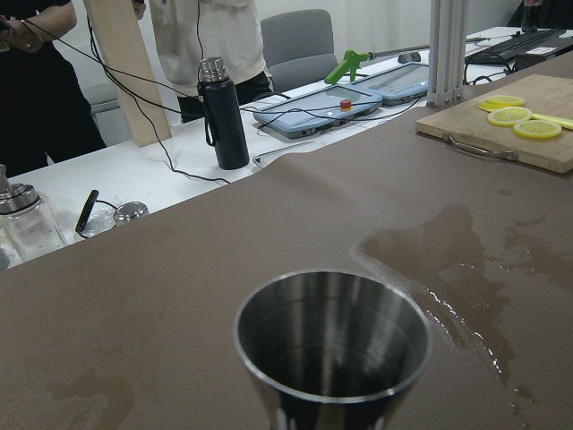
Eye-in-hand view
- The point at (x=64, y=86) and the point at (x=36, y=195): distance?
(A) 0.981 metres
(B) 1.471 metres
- A
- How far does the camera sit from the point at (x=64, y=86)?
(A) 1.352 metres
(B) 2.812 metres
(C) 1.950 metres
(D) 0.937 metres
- A
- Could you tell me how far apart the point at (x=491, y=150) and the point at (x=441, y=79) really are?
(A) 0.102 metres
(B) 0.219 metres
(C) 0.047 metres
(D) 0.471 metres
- B
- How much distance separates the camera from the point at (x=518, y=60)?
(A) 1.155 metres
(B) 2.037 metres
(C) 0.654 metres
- A
